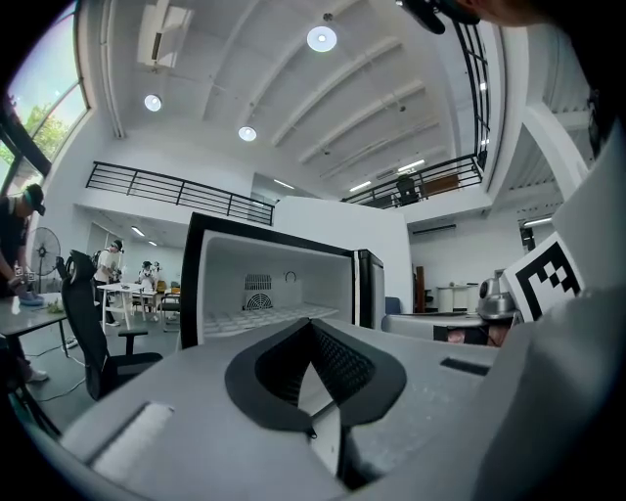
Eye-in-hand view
<question>For this image, determine the depth of point <418, 276>.
A: 2.8 m
B: 1.4 m
C: 5.6 m
D: 11.3 m</question>
<answer>A</answer>
<question>Looking at this photo, what's the depth of point <224, 134>?
A: 6.4 m
B: 3.7 m</question>
<answer>B</answer>
<question>How far is point <419, 272> located from point <423, 139>?
A: 2.2 m
B: 4.7 m</question>
<answer>B</answer>
<question>Which is further into the scene, point <444, 289> or point <321, 136>?
A: point <444, 289>
B: point <321, 136></question>
<answer>B</answer>
<question>So which is further, point <423, 139> or point <419, 272>?
A: point <423, 139>
B: point <419, 272></question>
<answer>A</answer>
